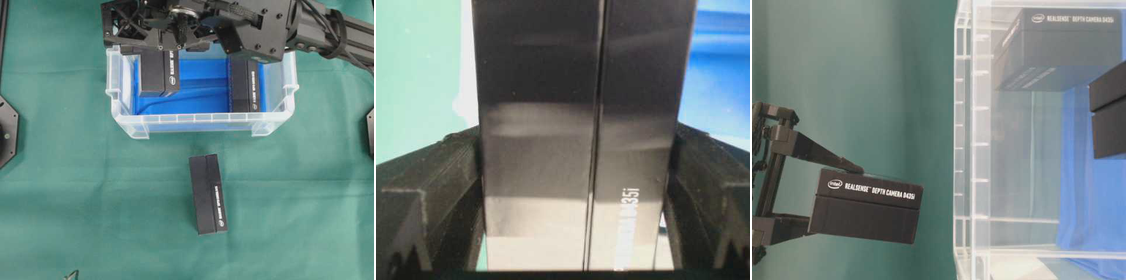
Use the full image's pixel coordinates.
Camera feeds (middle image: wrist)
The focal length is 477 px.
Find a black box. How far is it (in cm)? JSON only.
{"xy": [581, 112], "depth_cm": 11.6}
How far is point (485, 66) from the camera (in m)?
0.108
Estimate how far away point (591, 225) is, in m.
0.134
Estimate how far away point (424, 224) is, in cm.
9.0
